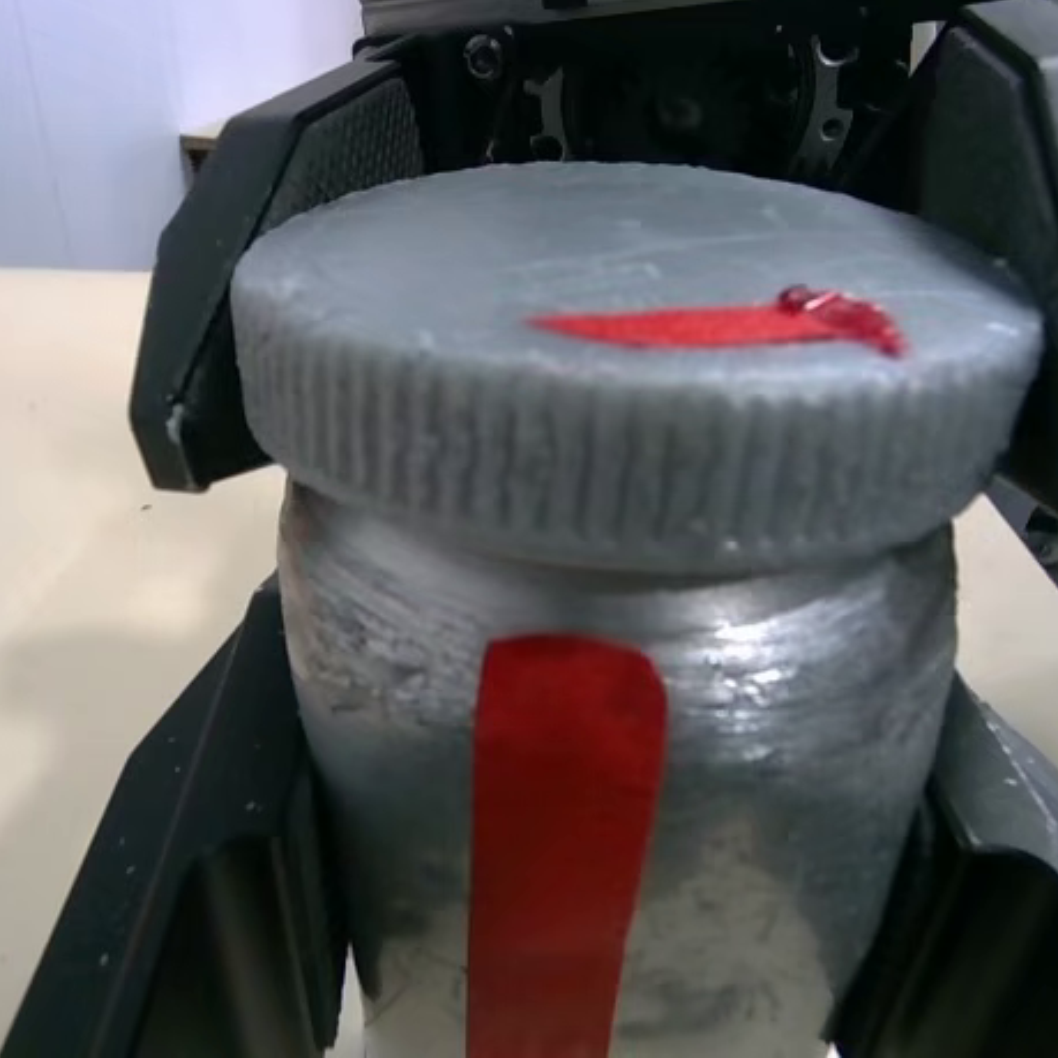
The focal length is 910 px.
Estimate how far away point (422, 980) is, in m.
0.065
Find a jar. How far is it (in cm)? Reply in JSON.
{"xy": [611, 759], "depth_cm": 5.4}
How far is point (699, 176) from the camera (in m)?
0.078
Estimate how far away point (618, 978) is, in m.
0.060
